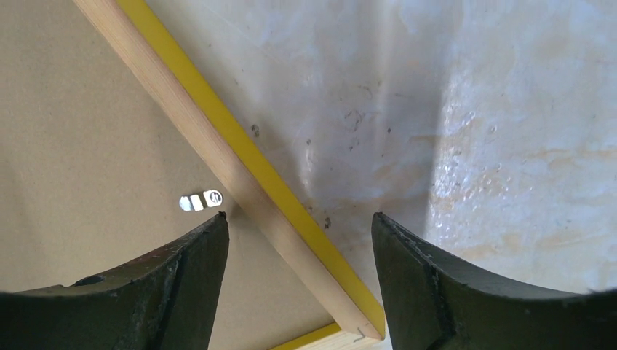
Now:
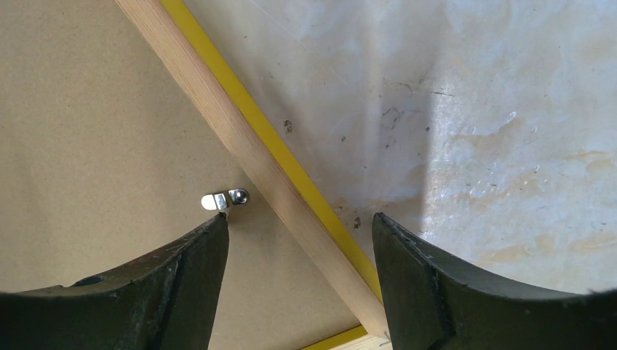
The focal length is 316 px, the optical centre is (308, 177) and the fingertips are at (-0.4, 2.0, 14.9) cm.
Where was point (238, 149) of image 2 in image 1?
[206, 153]
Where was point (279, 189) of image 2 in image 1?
[248, 190]
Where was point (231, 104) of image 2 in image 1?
[197, 110]
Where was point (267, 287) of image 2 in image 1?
[245, 285]
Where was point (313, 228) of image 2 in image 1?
[283, 229]
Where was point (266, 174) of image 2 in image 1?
[235, 176]
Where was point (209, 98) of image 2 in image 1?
[176, 104]
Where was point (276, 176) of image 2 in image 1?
[244, 178]
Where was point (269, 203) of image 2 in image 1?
[239, 204]
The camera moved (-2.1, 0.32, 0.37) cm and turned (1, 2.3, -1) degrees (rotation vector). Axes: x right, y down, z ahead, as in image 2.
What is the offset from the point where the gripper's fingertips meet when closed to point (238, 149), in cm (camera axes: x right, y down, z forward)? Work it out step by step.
Match in image 1: (206, 153)
Lens distortion: small
Corrected for the turn = (206, 153) rotated by (-1, -2.3, 1) degrees = (192, 156)
Shift in x = 192 − 238 = -46 px
Pixels from centre = 192 − 308 = -116 px
Depth = (focal length × move right − pixels from centre × move ahead) / shift = (316 × (-2.1) − (-116) × 0.37) / (-46) = (-663.6 − (-42.92)) / (-46) = -620.68 / (-46) = 13.5 cm
Right of the camera = (x − centre x) × depth / focal length = (238 − 308) × 13.5 / 316 = -3.0 cm
Down from the camera = (y − centre y) × depth / focal length = (149 − 177) × 13.5 / 316 = -1.2 cm
Offset = (right, down, depth) − fingertips = (-3.0, -1.2, 13.5) − (-0.4, 2.0, 14.9) = (-2.6, -3.2, -1.4) cm
Is that point where the fingertips would close? no
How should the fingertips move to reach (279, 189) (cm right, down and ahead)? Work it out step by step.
Match in image 1: (248, 190)
Lens distortion: small
Corrected for the turn = (248, 190) rotated by (-1, -2.3, 1) degrees = (234, 194)
Shift in x = 234 − 279 = -45 px
Pixels from centre = 234 − 308 = -74 px
Depth = (focal length × move right − pixels from centre × move ahead) / shift = (316 × (-2.1) − (-74) × 0.37) / (-45) = (-663.6 − (-27.38)) / (-45) = -636.22 / (-45) = 14.1 cm
Right of the camera = (x − centre x) × depth / focal length = (279 − 308) × 14.1 / 316 = -1.3 cm
Down from the camera = (y − centre y) × depth / focal length = (189 − 177) × 14.1 / 316 = 0.5 cm
Offset = (right, down, depth) − fingertips = (-1.3, 0.5, 14.1) − (-0.4, 2.0, 14.9) = (-0.9, -1.5, -0.8) cm
Is that point where the fingertips would close? maybe
